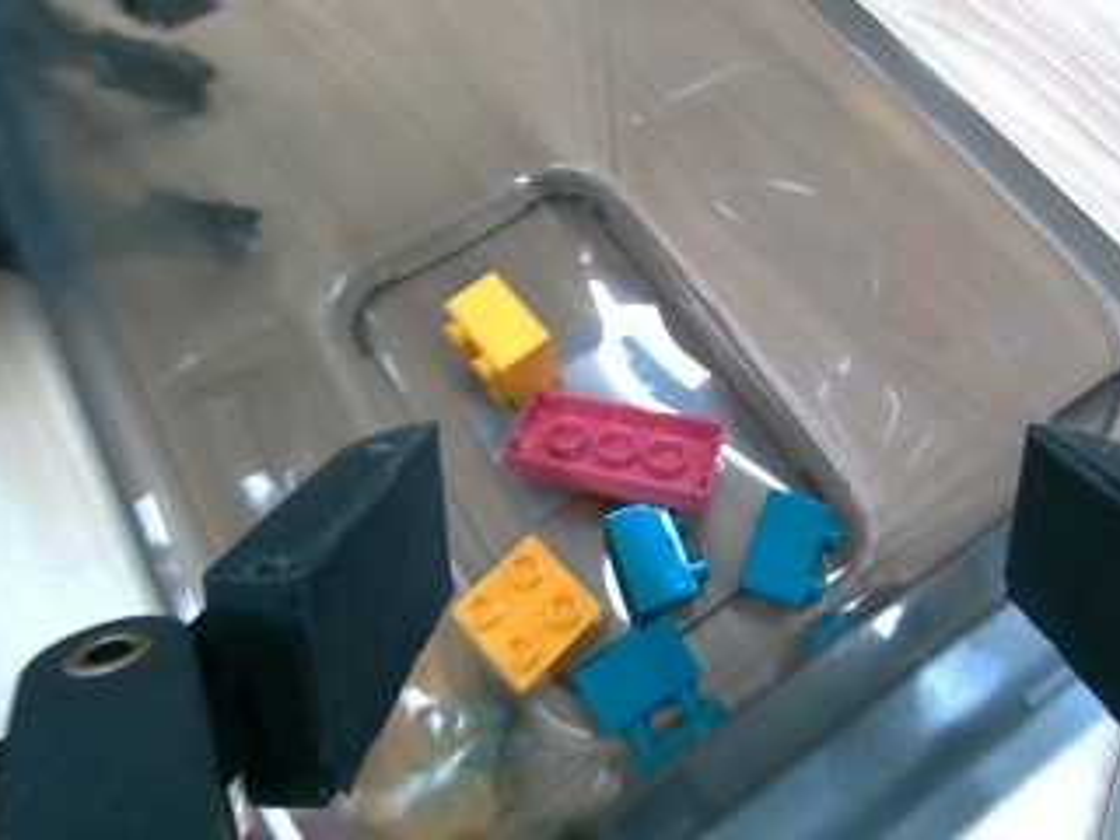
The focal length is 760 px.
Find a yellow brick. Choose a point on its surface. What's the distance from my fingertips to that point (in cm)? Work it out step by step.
Where the fingertips would meet: pixel (726, 463), depth: about 11.2 cm
Yellow brick: pixel (526, 614), depth: about 21.2 cm
Ahead = object depth - fingertip depth = 21.2 - 11.2 = 10.0 cm
Right of the fingertips: about -4.8 cm
Down from the fingertips: about 4.8 cm
Distance = sqrt(ahead^2 + right^2 + down^2) = sqrt(10.0^2 + (-4.8)^2 + 4.8^2) = 12.1 cm
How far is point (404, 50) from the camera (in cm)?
33.1
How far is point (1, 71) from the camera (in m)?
0.154
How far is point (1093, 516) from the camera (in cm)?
7.8
